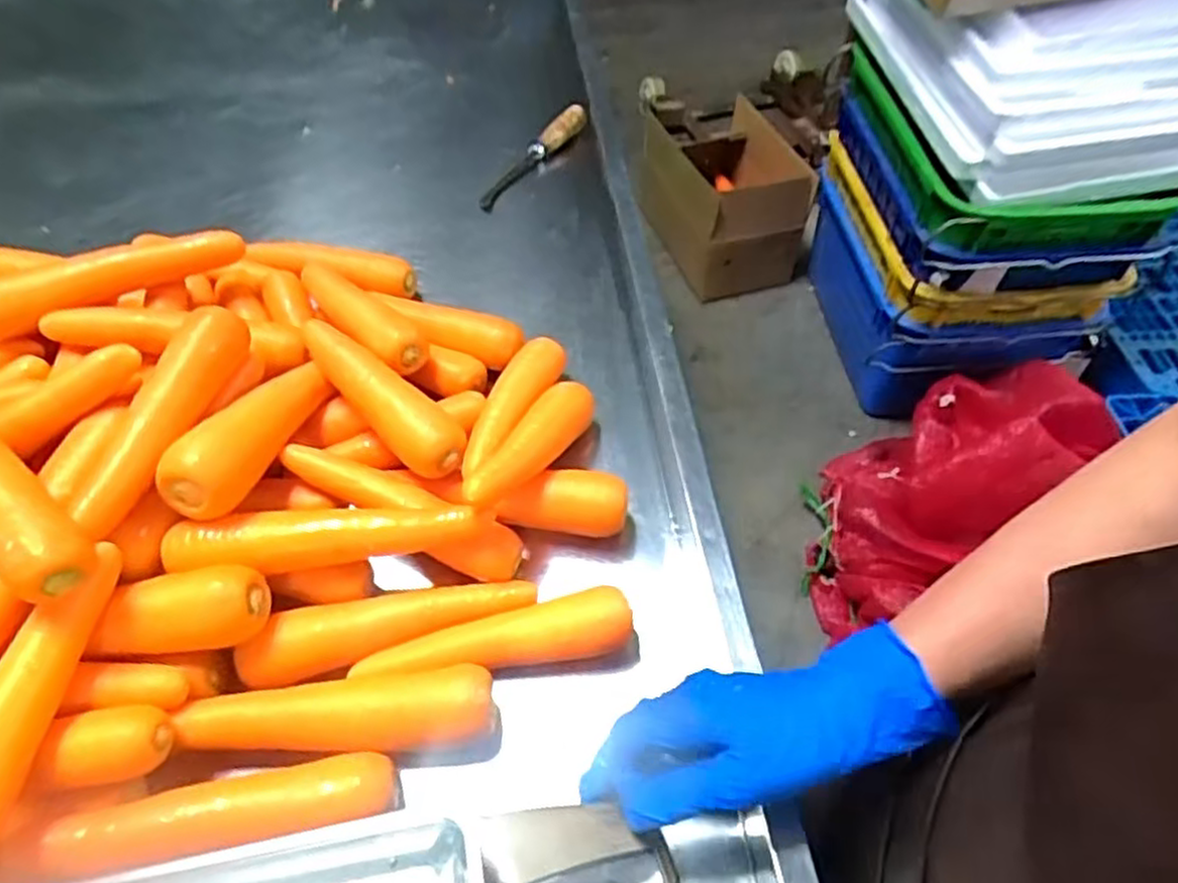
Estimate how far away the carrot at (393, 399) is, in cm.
59.5
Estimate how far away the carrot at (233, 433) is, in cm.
54.5
